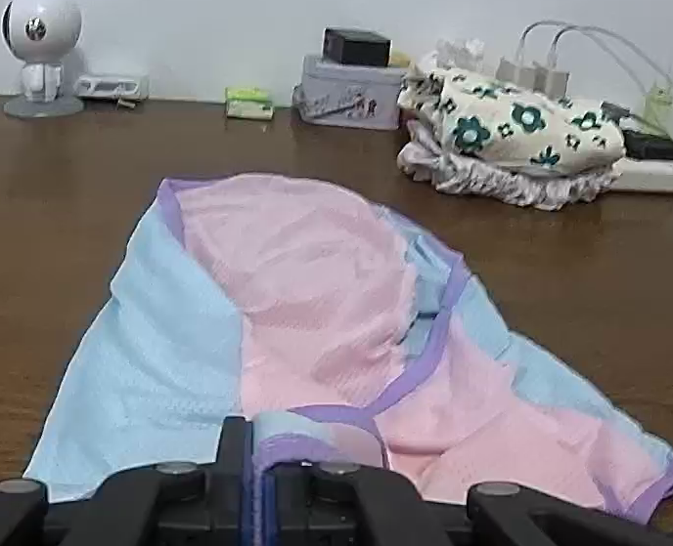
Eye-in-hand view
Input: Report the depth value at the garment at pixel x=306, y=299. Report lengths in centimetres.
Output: Approx. 43.1 cm
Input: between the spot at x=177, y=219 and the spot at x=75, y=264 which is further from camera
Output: The spot at x=177, y=219
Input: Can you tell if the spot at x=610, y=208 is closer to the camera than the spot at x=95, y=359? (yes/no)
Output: No
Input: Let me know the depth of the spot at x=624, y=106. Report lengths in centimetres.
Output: Approx. 81.6 cm
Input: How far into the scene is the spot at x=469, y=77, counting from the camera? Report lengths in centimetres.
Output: Approx. 63.3 cm
